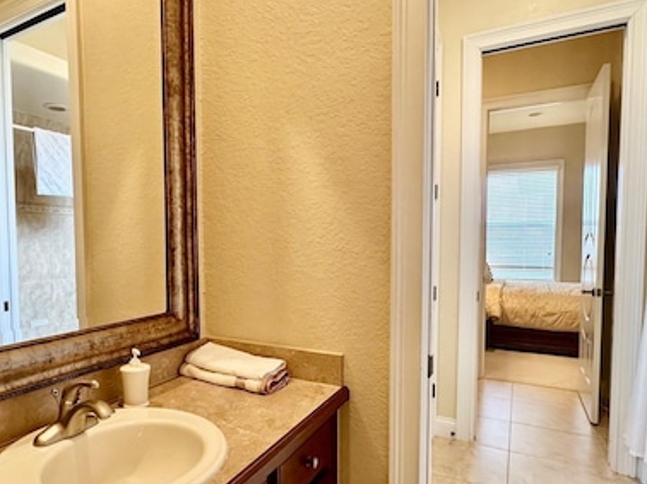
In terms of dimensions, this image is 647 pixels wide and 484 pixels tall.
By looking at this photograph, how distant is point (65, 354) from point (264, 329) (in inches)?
24.4

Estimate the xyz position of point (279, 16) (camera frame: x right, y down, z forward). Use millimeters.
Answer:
(-153, -701, 1437)

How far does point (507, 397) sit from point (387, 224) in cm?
288

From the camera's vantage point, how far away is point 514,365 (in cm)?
458

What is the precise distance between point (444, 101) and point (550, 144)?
15.0 ft

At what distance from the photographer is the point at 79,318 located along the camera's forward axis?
3.68 feet

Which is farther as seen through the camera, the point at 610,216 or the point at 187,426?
the point at 610,216

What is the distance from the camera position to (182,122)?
4.77 ft

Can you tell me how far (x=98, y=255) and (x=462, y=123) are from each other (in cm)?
226

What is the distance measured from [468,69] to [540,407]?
2365mm

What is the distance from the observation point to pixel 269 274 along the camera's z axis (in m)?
1.45

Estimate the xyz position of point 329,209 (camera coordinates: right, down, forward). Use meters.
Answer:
(0.00, -0.09, 1.38)

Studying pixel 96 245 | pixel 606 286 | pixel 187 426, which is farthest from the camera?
pixel 606 286

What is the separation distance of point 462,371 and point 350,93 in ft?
6.73

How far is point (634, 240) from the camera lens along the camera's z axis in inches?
101

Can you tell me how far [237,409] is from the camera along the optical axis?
1143 mm

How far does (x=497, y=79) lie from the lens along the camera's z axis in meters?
4.35

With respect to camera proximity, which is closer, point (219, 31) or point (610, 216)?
point (219, 31)

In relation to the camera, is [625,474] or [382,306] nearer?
[382,306]

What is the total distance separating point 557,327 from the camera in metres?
4.88

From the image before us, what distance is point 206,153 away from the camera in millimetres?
1531

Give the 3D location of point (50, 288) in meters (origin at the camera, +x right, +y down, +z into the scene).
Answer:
(-0.72, 0.12, 1.07)

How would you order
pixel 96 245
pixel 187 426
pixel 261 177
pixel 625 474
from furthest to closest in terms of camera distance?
pixel 625 474
pixel 261 177
pixel 96 245
pixel 187 426
